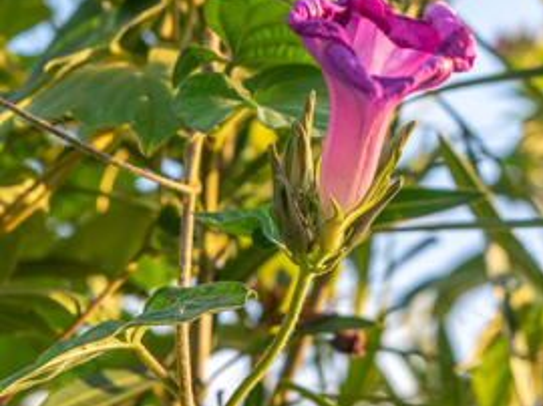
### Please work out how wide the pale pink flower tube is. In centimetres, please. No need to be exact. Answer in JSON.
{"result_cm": 4}

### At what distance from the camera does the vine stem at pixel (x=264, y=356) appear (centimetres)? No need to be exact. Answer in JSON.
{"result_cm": 34}

